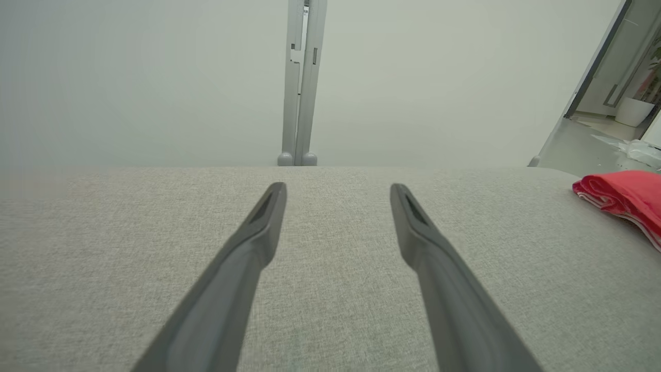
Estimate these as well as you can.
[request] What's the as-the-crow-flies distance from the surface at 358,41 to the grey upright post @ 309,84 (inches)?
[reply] 6.0 in
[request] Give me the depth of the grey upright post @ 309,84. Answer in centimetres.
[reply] 60.9 cm
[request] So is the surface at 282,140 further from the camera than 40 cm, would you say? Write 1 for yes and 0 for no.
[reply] 1
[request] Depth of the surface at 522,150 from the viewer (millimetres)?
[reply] 954 mm
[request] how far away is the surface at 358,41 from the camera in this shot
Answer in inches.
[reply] 23.3 in
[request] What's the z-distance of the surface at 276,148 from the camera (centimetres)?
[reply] 66.4 cm
